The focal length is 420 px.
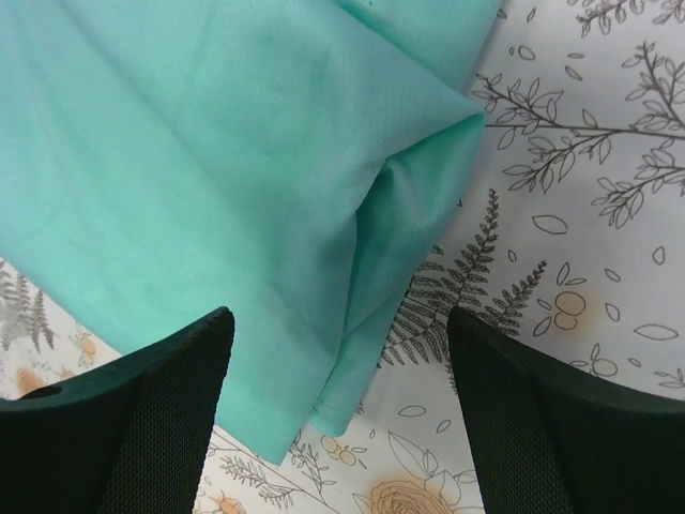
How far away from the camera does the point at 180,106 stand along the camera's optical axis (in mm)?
139

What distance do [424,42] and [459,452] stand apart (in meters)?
0.150

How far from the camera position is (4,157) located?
0.677 feet

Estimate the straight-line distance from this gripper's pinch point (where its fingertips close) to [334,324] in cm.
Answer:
0.4

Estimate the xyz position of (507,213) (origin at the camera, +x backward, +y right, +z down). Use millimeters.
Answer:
(-135, 53, -15)

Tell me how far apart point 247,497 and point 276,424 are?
0.274 feet

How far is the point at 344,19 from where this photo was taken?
0.105 m

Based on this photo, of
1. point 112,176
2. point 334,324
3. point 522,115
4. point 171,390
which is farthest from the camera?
point 112,176

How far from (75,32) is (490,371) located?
19.4cm

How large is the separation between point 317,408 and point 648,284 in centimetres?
12.6

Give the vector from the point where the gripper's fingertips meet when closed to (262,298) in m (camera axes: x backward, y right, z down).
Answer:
(-0.020, -0.031, -0.005)

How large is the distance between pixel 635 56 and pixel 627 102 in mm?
11

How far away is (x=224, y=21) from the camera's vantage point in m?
0.117

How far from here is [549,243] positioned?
5.20 inches

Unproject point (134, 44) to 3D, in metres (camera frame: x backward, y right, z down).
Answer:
(-0.137, -0.069, -0.072)

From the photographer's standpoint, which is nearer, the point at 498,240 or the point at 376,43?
the point at 376,43

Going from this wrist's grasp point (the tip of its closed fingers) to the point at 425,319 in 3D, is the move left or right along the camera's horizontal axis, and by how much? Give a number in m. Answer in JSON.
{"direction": "right", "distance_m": 0.032}

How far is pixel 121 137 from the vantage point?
0.173 m

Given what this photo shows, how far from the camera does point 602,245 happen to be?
4.95 inches

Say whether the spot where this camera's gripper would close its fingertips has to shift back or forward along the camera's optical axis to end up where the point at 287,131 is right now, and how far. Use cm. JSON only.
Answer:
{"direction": "back", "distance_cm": 2.2}

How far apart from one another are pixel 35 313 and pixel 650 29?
0.344m

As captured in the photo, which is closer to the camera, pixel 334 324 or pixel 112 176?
pixel 334 324

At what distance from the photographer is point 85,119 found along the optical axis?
7.04 inches

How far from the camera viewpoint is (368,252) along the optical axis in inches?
5.22

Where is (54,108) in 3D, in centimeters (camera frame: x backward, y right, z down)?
(-18.5, -12.9, -6.8)

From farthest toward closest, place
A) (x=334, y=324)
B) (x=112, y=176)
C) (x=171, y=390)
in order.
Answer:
(x=112, y=176), (x=334, y=324), (x=171, y=390)

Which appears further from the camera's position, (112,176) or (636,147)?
(112,176)
